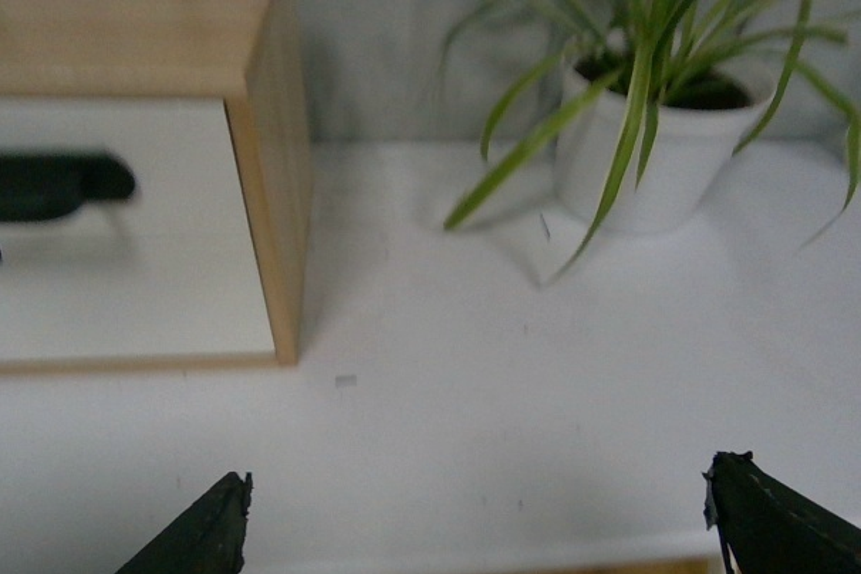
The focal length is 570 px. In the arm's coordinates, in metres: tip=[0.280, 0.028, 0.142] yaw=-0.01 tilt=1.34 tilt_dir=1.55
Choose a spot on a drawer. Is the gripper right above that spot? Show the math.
Drawer: at (95, 162)
Going straight down, the gripper lands: below the picture
Error right in the picture ≈ -0.161 m
Error up in the picture ≈ 0.207 m
Picture right, in the arm's axes = (cos(yaw), sin(yaw)) = (cos(-0.01), sin(-0.01)) = (1.000, -0.010)
Picture up, in the arm's axes = (-sin(yaw), cos(yaw)) = (0.010, 1.000)
Move = error right × picture right + error up × picture up = -0.161 × (1.000, -0.010) + 0.207 × (0.010, 1.000) = (-0.159, 0.209) m
Goal = tip + move = (0.280, 0.028) + (-0.159, 0.209) = (0.121, 0.237) m
Distance to move = √((-0.159)² + 0.209²) = 0.263 m
Lined up (within 0.02 m)? 0.263 ≥ 0.02, so no
